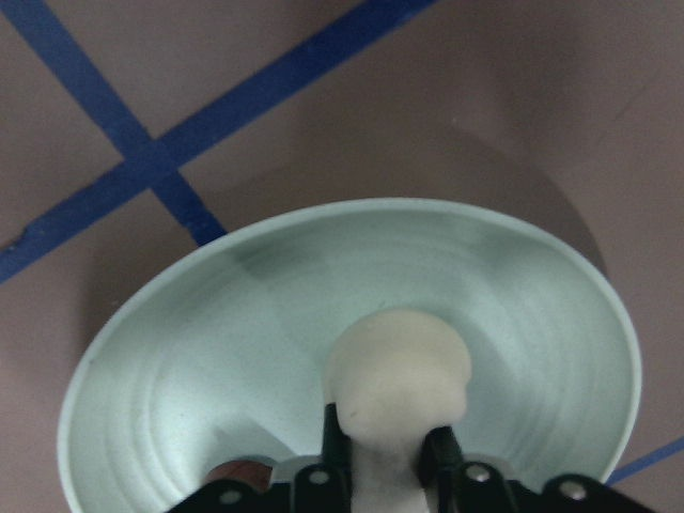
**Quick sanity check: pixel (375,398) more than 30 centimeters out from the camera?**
No.

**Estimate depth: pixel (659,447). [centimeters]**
That's 23.1 centimeters.

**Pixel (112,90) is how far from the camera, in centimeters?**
It's about 12.4 centimeters away.

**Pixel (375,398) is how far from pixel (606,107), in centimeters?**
About 10.9 centimeters, straight-line.

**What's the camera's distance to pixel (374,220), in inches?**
About 5.7 inches from the camera.

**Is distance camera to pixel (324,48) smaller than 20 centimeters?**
Yes.

